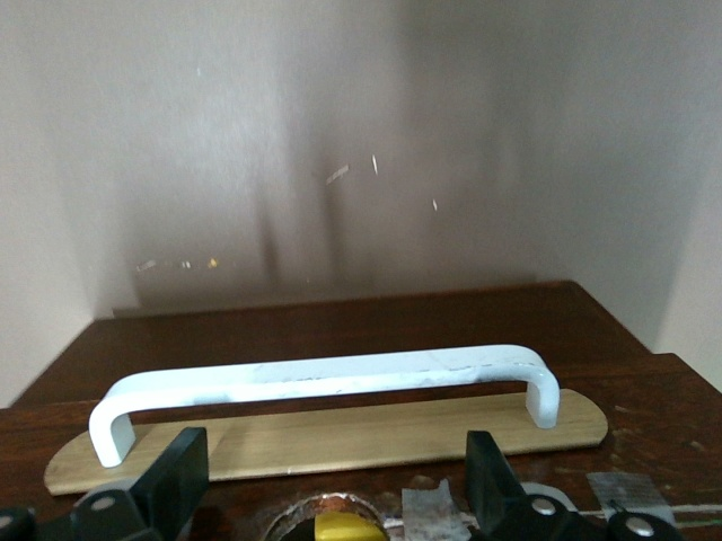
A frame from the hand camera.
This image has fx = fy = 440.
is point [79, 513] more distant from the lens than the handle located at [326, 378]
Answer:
No.
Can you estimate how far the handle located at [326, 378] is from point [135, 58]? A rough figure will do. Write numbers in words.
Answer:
Eight inches.
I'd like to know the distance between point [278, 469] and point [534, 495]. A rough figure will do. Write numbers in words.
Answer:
Four inches.
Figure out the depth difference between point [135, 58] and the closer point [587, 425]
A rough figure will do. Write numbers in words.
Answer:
Two inches.
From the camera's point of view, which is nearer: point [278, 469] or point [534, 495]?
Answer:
Point [534, 495].
